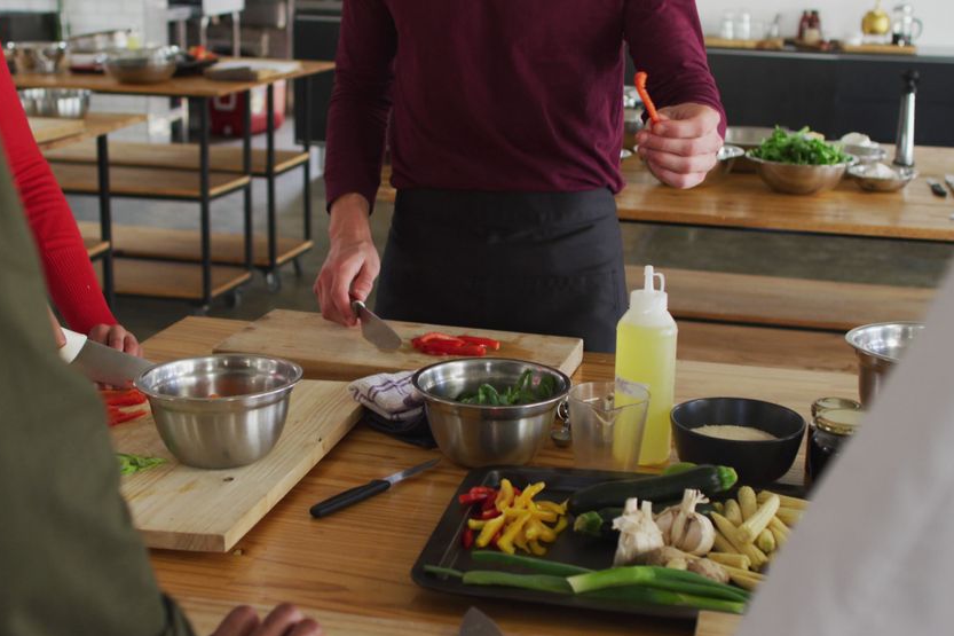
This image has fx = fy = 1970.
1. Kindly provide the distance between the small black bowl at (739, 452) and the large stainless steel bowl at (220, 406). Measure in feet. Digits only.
2.0
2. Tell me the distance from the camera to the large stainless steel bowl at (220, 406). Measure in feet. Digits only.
7.4
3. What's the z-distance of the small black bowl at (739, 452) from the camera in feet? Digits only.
7.5
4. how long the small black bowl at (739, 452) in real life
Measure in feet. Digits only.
0.5
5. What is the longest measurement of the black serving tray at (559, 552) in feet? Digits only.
1.3
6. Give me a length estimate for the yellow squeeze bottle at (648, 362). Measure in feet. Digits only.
0.8
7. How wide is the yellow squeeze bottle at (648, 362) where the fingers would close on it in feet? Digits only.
0.2
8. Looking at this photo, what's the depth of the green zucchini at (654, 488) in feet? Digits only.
7.2
